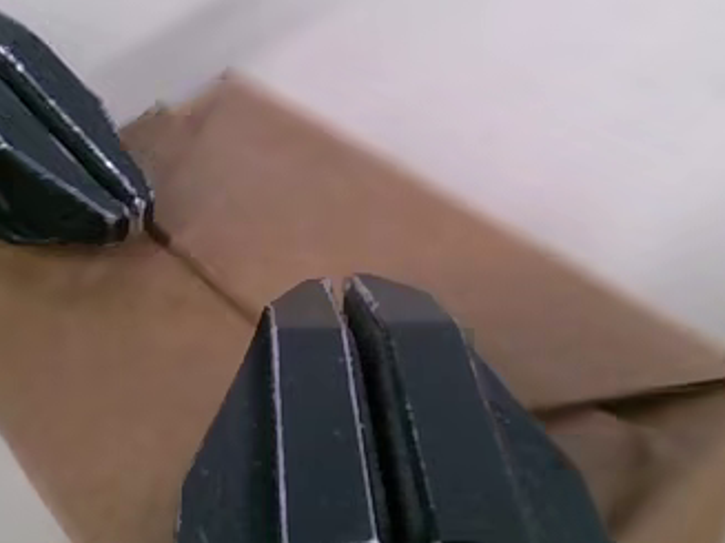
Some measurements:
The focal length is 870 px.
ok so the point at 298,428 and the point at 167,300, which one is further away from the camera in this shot the point at 167,300
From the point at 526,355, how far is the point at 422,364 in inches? 1.3 in
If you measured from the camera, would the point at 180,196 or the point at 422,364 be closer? the point at 422,364
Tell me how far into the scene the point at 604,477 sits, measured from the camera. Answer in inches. 3.7 in
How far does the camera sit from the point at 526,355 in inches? 4.1 in
